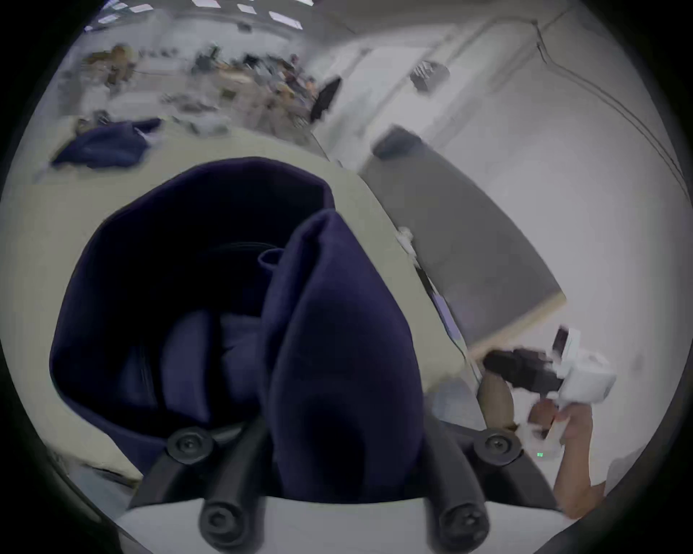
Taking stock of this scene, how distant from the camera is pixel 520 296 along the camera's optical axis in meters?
0.470

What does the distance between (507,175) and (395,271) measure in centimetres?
177.8

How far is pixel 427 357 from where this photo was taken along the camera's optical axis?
444mm

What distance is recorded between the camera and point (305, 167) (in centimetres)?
75.6

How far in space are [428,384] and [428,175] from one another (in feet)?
2.523

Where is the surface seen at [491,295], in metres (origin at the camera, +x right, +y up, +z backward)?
(0.457, -0.056, -0.544)

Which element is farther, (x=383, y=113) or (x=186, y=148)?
(x=383, y=113)

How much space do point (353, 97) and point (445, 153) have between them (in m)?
1.872

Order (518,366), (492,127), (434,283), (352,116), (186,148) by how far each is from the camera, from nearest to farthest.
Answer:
(518,366) → (186,148) → (434,283) → (492,127) → (352,116)

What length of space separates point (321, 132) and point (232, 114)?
1.550 metres

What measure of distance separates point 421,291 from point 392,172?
1.991 feet

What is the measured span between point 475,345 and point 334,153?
9.447 ft

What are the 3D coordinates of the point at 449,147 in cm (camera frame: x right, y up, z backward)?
(106.4, 134.6, -167.1)

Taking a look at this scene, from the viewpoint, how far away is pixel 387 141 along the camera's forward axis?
0.849 m

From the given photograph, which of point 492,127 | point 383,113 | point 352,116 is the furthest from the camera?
point 352,116

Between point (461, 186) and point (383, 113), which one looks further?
point (383, 113)

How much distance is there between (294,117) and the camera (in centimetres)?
239.4

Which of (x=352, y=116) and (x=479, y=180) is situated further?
(x=352, y=116)

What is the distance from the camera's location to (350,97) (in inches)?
96.27

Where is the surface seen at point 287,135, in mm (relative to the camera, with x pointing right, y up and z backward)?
(-916, 2197, -2577)

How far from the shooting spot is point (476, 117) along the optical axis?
1.378m

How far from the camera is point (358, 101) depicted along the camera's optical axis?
7.416ft

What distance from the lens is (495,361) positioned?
8.70 inches
